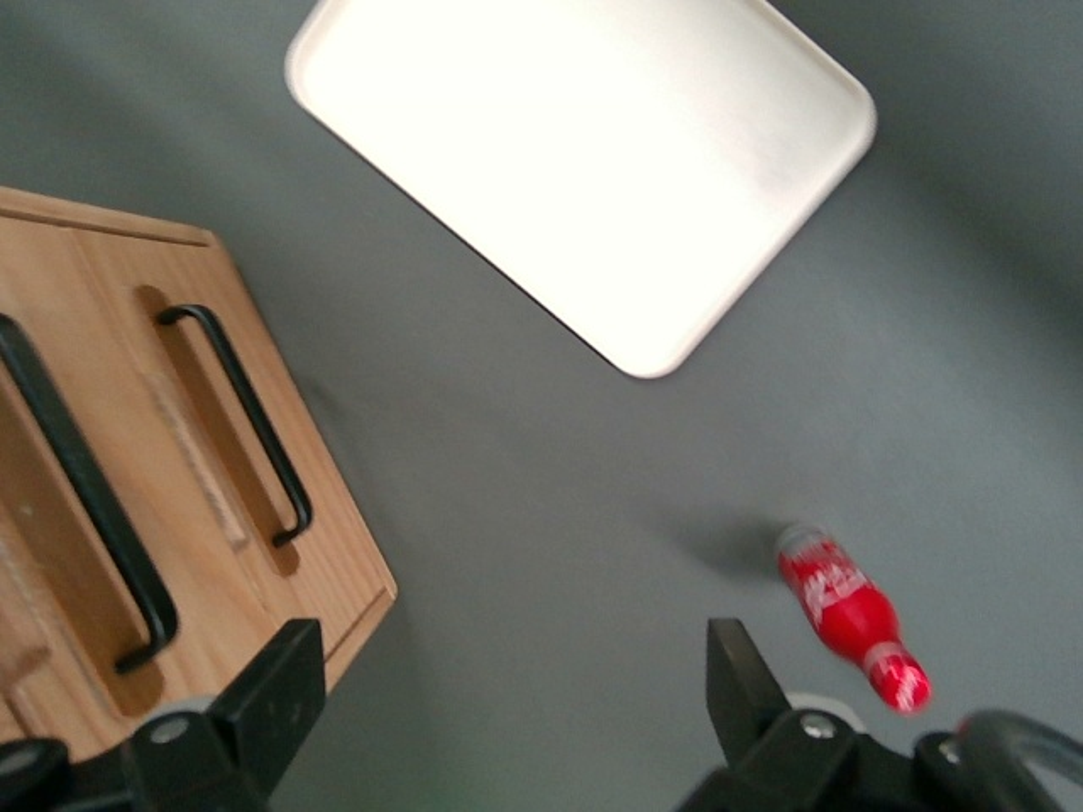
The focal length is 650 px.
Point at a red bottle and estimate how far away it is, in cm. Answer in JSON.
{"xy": [852, 616], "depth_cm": 41.5}
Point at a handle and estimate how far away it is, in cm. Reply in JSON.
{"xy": [95, 494], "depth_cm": 27.5}
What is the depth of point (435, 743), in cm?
59.9
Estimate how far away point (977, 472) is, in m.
0.516
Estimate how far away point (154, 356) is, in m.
0.398
